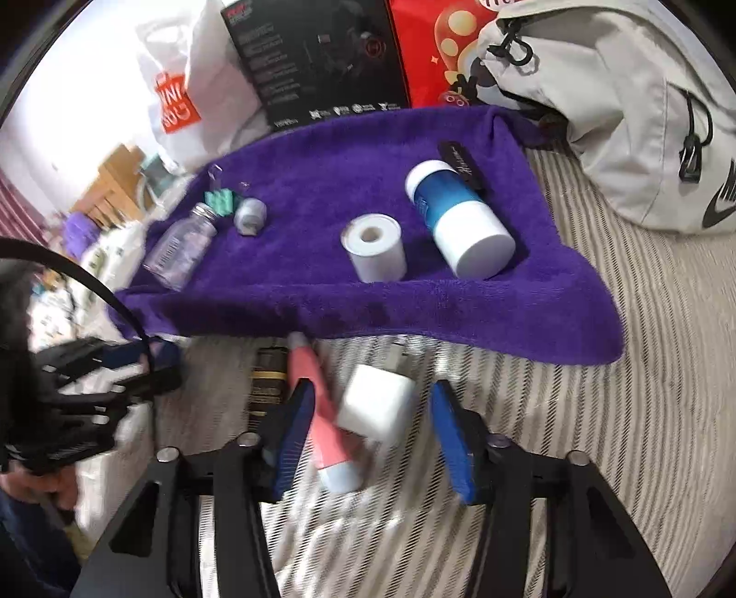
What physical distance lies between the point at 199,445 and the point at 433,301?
16.1cm

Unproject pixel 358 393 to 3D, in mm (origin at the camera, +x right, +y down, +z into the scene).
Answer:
(-7, 33, 112)

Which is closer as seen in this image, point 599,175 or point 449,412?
point 449,412

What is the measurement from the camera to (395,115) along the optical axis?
8.54 inches

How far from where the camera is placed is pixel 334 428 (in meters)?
0.121

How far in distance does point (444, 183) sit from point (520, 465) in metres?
0.140

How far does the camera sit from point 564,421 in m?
0.105

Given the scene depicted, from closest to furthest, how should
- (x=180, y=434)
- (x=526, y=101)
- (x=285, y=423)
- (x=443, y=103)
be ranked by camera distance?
1. (x=285, y=423)
2. (x=180, y=434)
3. (x=526, y=101)
4. (x=443, y=103)

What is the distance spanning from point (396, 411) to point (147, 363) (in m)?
0.179

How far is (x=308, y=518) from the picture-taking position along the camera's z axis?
0.108 meters

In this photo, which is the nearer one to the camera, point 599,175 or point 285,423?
point 285,423

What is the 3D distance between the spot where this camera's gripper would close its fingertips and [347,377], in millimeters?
20

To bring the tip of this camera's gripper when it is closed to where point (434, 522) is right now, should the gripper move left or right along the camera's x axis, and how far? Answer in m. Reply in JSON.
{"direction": "right", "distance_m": 0.025}

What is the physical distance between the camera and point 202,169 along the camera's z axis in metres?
0.269

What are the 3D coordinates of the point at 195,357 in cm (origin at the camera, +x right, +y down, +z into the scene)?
(-12.9, 3.2, 17.4)

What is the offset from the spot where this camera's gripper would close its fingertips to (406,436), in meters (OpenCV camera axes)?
(0.014, 0.020, -0.008)

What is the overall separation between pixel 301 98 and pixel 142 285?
0.298 m

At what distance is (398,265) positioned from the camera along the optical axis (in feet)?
0.486

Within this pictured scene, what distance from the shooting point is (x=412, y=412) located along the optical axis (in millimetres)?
127

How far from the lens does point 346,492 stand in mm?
106

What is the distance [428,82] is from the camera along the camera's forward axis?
219mm

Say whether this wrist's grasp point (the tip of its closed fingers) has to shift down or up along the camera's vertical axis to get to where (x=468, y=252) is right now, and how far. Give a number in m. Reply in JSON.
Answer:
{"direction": "up", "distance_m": 0.064}

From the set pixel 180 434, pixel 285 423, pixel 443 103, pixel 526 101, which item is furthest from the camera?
pixel 443 103

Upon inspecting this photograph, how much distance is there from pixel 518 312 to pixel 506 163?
12.8 cm

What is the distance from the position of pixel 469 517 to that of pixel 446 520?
10 mm

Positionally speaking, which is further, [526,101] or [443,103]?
[443,103]

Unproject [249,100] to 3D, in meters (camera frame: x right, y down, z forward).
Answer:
(-0.179, -0.306, 0.292)
